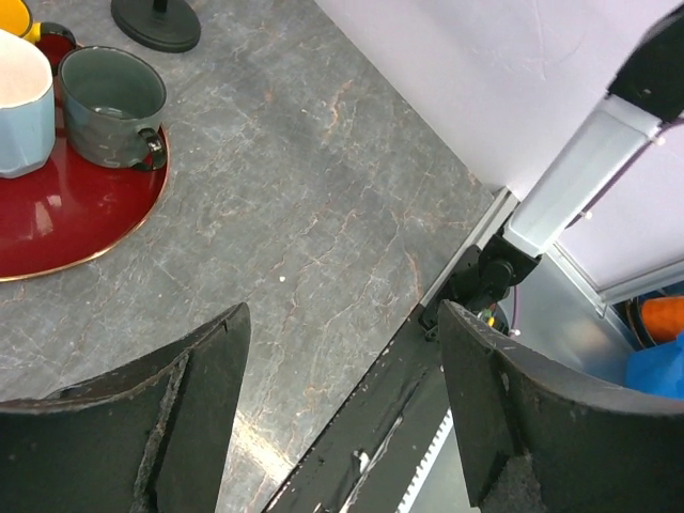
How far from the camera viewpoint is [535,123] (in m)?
0.72

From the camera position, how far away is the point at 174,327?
41.6 cm

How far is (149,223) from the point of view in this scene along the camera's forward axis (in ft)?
1.47

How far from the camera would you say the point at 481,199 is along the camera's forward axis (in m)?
0.77

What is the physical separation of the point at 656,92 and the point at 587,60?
0.35 m

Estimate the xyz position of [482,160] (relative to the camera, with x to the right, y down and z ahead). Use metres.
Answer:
(0.262, -0.189, 0.813)

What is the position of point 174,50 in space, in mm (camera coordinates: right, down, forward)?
(-234, -280, 561)

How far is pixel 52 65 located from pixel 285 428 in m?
0.45

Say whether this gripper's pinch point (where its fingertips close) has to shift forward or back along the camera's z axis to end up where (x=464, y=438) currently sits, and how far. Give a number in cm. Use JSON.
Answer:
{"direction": "back", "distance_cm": 3.2}

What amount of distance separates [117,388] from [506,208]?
808 mm

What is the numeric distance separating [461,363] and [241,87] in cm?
58.2

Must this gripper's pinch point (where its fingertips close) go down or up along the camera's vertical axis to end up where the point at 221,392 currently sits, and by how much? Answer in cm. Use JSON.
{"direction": "down", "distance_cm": 1.9}

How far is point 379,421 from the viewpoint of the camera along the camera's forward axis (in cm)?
47.9

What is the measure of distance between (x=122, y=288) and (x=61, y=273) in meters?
0.05

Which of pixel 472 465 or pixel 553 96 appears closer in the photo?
pixel 472 465

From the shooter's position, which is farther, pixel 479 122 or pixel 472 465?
pixel 479 122

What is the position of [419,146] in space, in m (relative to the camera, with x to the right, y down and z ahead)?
(0.127, -0.198, 0.746)

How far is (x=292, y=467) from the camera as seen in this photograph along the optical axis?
41.3 centimetres

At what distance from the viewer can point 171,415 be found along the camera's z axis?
8.4 centimetres

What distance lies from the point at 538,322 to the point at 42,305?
67.7cm

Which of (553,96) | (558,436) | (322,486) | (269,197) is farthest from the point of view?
(553,96)

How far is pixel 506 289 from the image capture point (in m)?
0.53

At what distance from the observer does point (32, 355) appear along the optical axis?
0.35 m

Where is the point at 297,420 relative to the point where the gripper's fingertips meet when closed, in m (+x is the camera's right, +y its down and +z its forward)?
(-0.051, 0.151, 0.287)

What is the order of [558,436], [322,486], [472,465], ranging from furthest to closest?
1. [322,486]
2. [472,465]
3. [558,436]

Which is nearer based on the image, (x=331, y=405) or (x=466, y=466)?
(x=466, y=466)

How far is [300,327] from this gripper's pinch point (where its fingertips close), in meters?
0.34
